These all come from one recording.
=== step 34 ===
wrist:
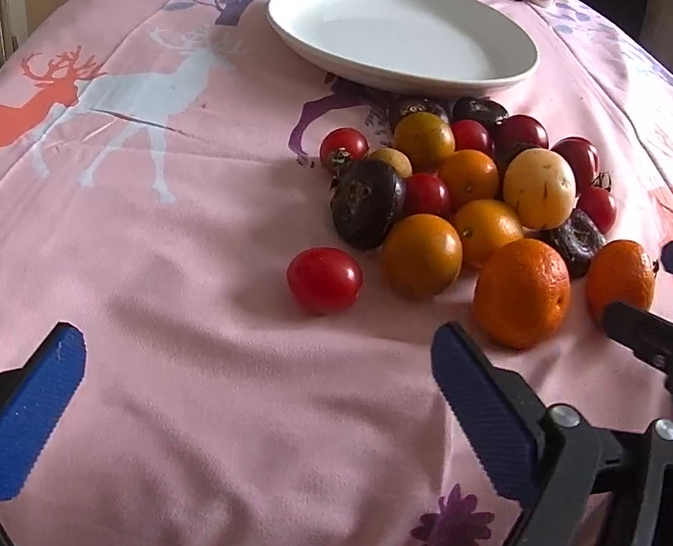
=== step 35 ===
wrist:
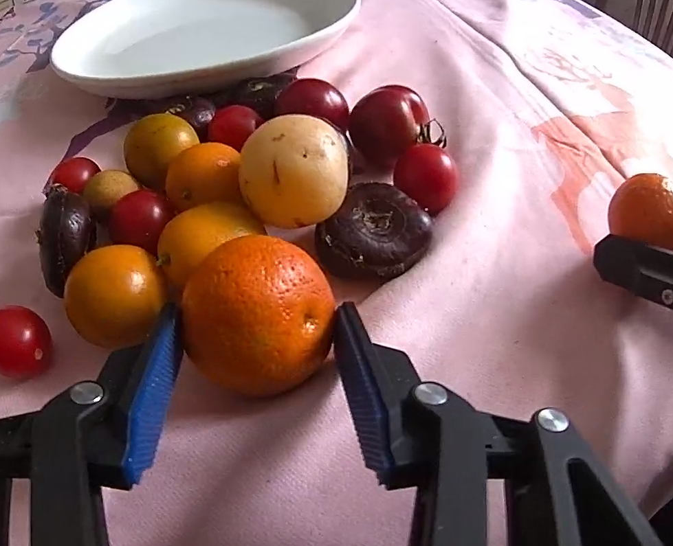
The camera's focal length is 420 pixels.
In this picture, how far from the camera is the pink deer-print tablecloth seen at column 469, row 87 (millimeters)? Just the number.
258
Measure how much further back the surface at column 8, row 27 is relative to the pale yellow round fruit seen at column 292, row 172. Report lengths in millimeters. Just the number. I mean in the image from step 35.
258
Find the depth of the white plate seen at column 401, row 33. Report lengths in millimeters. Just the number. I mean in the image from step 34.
372
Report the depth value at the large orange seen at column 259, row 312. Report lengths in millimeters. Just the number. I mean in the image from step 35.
104
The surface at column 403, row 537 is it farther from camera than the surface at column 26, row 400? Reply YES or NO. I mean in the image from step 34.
YES
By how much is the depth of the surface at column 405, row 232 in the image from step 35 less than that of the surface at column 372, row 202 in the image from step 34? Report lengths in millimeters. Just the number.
32
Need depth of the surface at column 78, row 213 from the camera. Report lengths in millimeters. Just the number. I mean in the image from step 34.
197
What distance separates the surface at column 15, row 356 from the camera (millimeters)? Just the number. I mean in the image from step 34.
142
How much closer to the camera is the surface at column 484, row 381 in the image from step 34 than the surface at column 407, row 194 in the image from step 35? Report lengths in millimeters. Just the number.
86
